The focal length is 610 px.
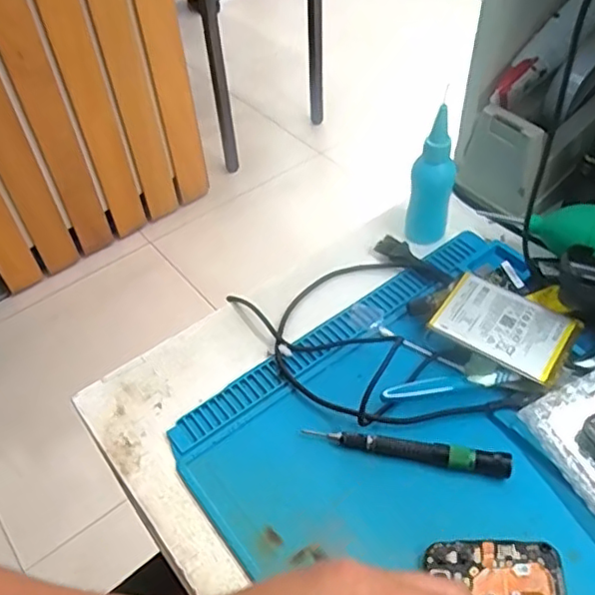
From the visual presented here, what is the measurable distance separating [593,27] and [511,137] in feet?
0.415

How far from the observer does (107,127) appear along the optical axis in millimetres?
1393

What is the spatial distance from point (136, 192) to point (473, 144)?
123.2cm

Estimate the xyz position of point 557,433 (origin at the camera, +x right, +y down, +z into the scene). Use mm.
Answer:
(164, 86, 382)

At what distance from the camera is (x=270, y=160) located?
1.954m

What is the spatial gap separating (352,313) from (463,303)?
0.085 metres

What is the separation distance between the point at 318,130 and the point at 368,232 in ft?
5.474

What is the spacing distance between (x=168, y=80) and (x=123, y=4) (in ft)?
0.777

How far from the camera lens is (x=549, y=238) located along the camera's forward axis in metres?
0.482

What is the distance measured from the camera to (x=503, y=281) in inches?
18.37

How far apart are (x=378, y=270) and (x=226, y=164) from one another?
1368 mm

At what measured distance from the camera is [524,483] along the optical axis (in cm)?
37.7

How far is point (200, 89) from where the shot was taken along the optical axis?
1.662 meters

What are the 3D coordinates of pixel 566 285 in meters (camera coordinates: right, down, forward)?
(0.197, -0.009, 0.444)

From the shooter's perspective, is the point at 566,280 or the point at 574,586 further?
the point at 566,280

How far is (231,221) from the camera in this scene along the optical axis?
5.705ft

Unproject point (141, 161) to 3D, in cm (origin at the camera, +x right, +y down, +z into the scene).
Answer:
(-39.8, -34.7, 154.5)

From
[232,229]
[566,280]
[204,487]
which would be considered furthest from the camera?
[232,229]

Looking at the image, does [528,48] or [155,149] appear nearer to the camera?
[528,48]

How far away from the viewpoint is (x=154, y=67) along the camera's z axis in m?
1.351

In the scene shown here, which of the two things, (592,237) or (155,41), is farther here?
(155,41)

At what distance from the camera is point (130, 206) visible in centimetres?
162.5

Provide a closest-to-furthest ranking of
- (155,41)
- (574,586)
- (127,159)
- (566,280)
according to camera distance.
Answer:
1. (574,586)
2. (566,280)
3. (155,41)
4. (127,159)
